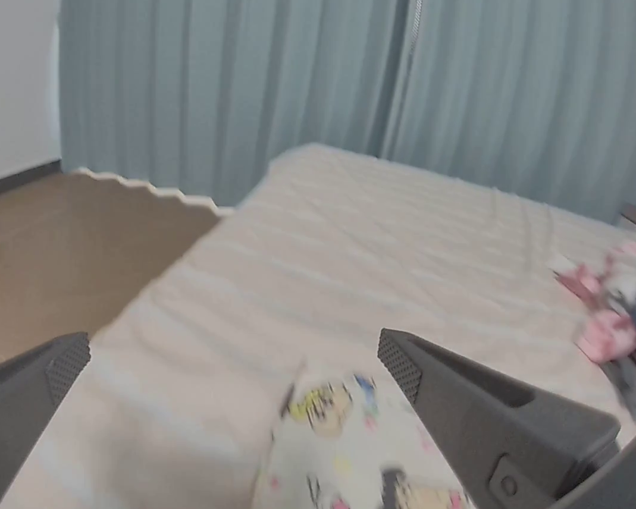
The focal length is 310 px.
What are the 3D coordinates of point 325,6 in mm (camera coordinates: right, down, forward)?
(78, -886, 912)

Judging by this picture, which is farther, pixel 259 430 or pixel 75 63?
pixel 75 63

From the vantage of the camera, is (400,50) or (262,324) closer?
(262,324)

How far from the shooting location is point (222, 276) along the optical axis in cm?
34.2

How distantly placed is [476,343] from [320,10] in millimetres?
1137

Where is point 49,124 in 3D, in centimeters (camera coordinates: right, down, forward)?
(-134.8, -61.5, 107.1)

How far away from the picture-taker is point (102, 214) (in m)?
1.084

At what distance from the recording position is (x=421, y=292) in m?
0.400

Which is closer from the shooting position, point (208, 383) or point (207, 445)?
point (207, 445)

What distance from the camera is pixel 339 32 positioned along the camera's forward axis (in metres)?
0.952

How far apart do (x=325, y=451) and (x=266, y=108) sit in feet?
3.915

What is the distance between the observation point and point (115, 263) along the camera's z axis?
88.4cm

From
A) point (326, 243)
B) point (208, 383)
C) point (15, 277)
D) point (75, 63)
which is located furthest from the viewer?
point (75, 63)

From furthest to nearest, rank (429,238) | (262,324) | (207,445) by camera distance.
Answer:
(429,238) → (262,324) → (207,445)

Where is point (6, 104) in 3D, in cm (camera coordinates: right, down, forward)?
(-135.6, -60.7, 78.9)

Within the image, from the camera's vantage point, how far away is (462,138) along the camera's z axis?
1141mm

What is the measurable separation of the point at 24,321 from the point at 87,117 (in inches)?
44.04

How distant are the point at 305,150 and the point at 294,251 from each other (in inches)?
24.20

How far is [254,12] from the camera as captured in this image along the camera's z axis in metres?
0.924

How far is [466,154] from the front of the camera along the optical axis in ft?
3.841

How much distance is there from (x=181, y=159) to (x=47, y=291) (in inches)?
32.86

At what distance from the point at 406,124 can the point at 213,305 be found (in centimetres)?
105.6

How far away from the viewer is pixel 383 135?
3.696ft
